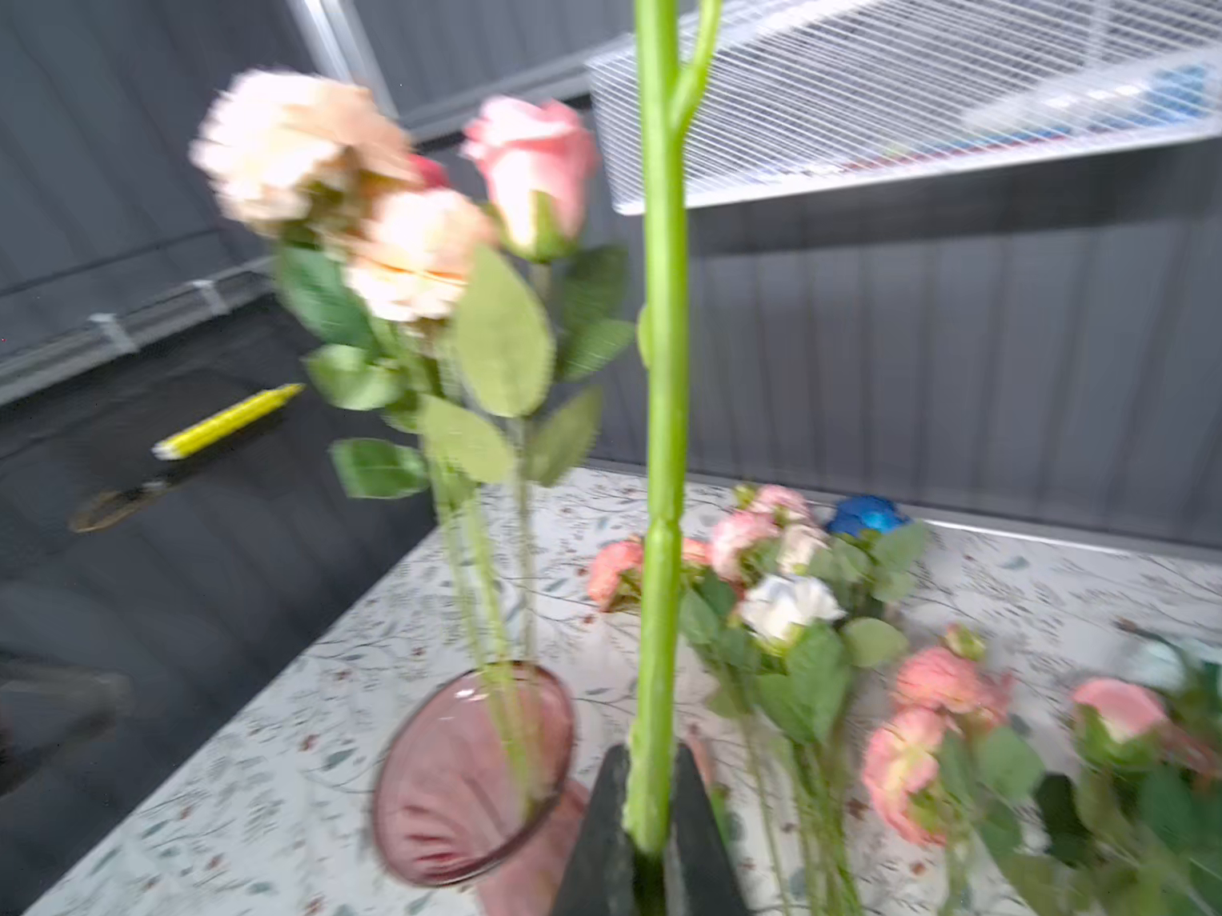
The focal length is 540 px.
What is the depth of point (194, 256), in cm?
57.4
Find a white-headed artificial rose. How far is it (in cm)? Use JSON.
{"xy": [292, 131], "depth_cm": 20.7}
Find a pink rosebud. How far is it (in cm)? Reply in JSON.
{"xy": [618, 558], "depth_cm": 56.5}
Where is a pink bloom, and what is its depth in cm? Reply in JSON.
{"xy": [746, 528], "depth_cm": 51.6}
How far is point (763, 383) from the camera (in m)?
0.648
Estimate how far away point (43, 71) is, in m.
0.474
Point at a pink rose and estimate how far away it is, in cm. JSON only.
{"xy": [532, 154], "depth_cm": 22.1}
